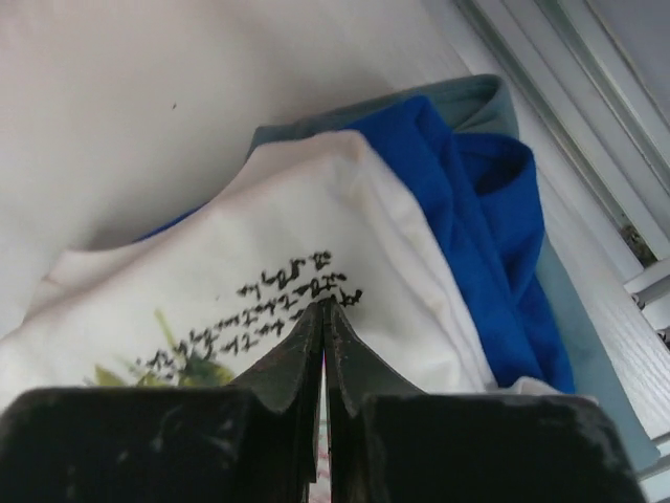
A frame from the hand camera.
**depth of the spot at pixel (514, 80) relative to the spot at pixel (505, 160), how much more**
2.7 centimetres

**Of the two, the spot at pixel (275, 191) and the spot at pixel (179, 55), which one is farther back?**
The spot at pixel (179, 55)

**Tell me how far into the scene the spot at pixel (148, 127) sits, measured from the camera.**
22.3 centimetres

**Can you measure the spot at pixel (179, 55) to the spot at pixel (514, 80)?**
16.9 centimetres

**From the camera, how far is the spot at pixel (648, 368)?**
23.0 centimetres

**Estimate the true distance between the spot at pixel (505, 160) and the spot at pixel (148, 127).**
18.4 centimetres

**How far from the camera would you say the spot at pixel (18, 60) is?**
22.1 centimetres

